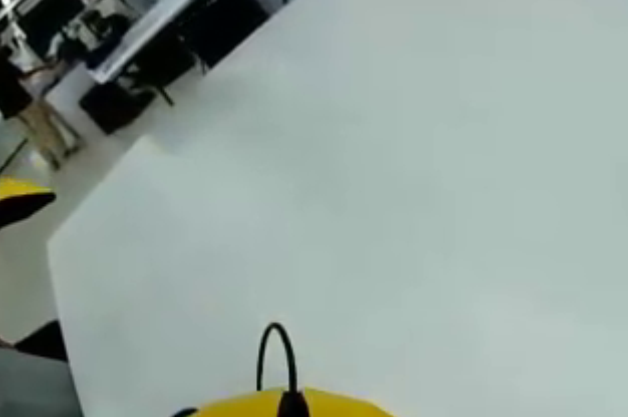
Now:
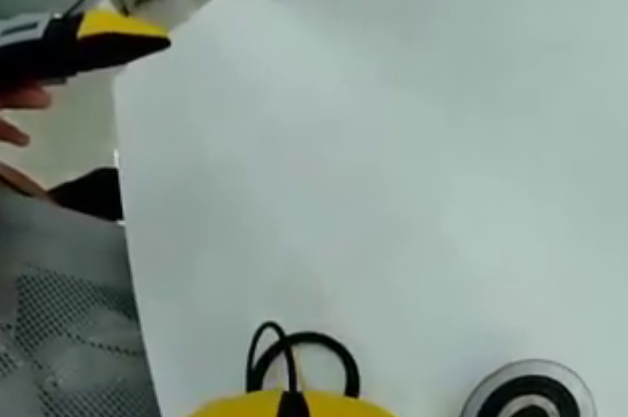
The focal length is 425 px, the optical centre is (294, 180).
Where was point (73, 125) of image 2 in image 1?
[13, 279]
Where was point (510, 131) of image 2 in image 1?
[324, 241]
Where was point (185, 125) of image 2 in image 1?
[106, 277]
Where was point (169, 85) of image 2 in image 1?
[93, 239]
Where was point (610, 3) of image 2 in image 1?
[414, 103]
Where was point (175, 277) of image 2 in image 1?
[112, 394]
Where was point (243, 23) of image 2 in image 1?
[143, 182]
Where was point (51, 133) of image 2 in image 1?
out of view
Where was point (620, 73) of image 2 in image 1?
[413, 167]
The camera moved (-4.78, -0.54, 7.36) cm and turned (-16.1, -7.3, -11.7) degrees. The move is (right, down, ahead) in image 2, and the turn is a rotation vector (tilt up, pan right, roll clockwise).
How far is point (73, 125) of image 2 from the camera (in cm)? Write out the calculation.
In image 1: (13, 279)
Lens distortion: too large to triangulate
Depth by eye ≈ 261.7 cm
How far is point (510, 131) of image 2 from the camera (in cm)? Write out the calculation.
In image 1: (324, 241)
Lens distortion: too large to triangulate
Depth by eye ≈ 17.2 cm
